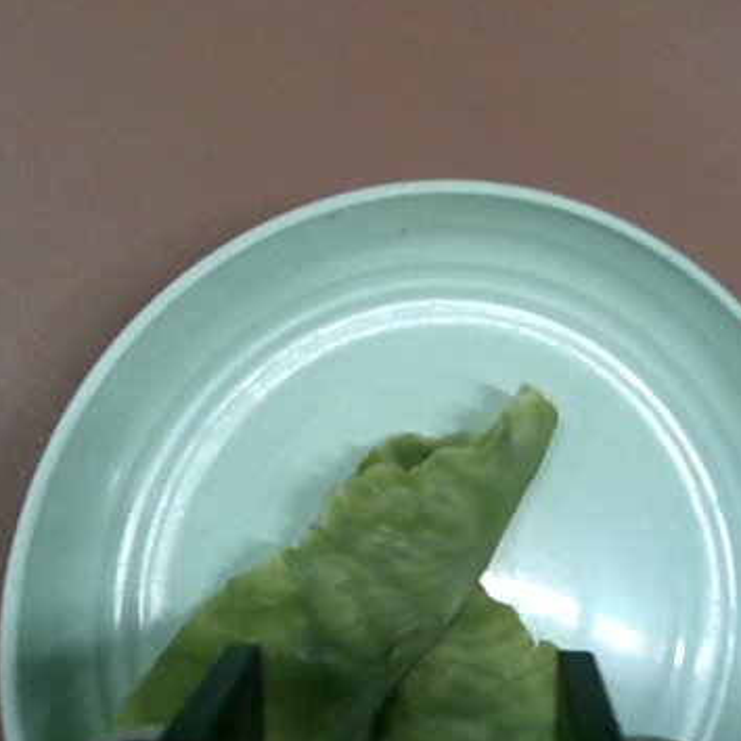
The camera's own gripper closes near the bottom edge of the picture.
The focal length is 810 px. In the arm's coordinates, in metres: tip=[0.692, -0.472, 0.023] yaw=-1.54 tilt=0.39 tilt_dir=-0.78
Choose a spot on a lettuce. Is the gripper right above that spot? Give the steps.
Lettuce: at (411, 585)
Going straight down, the gripper lands at: (397, 703)
Offset right in the image ≈ 0.002 m
Offset up in the image ≈ 0.025 m
Image right, in the arm's axes = (cos(yaw), sin(yaw)) = (cos(-1.54), sin(-1.54)) = (0.031, -1.000)
Image up, in the arm's axes = (-sin(yaw), cos(yaw)) = (1.000, 0.031)
Move = offset right × image right + offset up × image up = 0.002 × (0.031, -1.000) + 0.025 × (1.000, 0.031) = (0.025, -0.001) m
New position = tip + move = (0.692, -0.472) + (0.025, -0.001) = (0.717, -0.473) m
Distance to move = √(0.025² + (-0.001)²) = 0.025 m
Lined up (within 0.02 m)? 0.025 ≥ 0.02, so no
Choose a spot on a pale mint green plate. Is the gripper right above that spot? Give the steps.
Pale mint green plate: at (725, 480)
Going straight down, the gripper lands at: (397, 703)
Offset right in the image ≈ 0.092 m
Offset up in the image ≈ 0.048 m
Image right, in the arm's axes = (cos(yaw), sin(yaw)) = (cos(-1.54), sin(-1.54)) = (0.031, -1.000)
Image up, in the arm's axes = (-sin(yaw), cos(yaw)) = (1.000, 0.031)
Move = offset right × image right + offset up × image up = 0.092 × (0.031, -1.000) + 0.048 × (1.000, 0.031) = (0.051, -0.091) m
New position = tip + move = (0.692, -0.472) + (0.051, -0.091) = (0.743, -0.563) m
Distance to move = √(0.051² + (-0.091)²) = 0.104 m
Lined up (within 0.02 m)? 0.104 ≥ 0.02, so no
